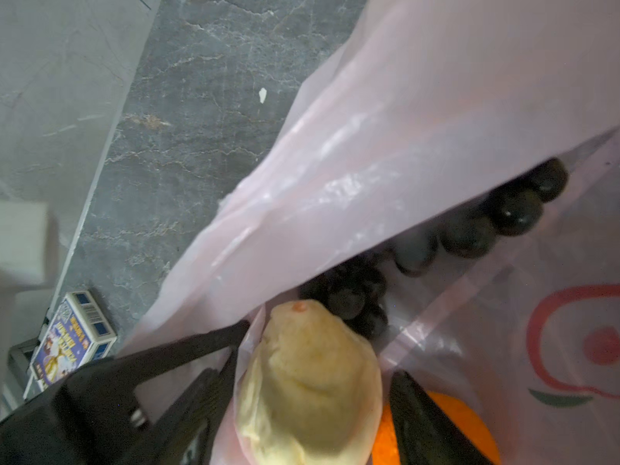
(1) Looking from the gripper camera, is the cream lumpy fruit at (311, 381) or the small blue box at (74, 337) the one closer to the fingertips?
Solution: the cream lumpy fruit
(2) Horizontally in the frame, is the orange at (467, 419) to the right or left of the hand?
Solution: right
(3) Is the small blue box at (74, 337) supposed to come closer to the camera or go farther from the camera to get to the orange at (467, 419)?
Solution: closer
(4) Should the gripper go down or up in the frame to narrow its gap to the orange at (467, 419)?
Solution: down
